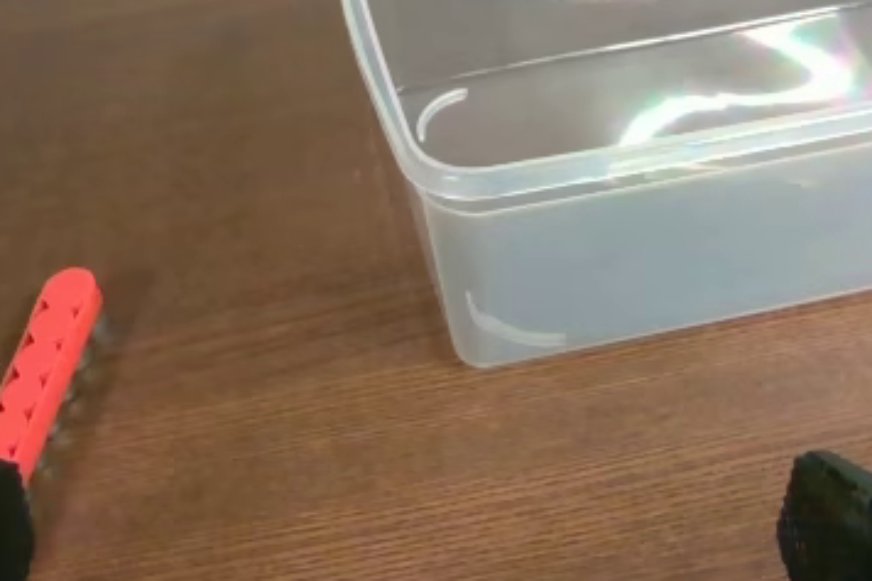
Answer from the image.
Q1. Do you know how far the fingertips are from the orange perforated strip at (52, 349)? (in millimetres) Answer in JSON.
A1. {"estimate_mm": 207}

Q2. Horizontally speaking, is the container at (777, 45) right of the tool tip? Answer in JSON.
A2. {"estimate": true}

Q3. How far forward of the tool tip is the container at (777, 45), along the tool axis? (in millimetres) Answer in JSON.
A3. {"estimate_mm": 307}

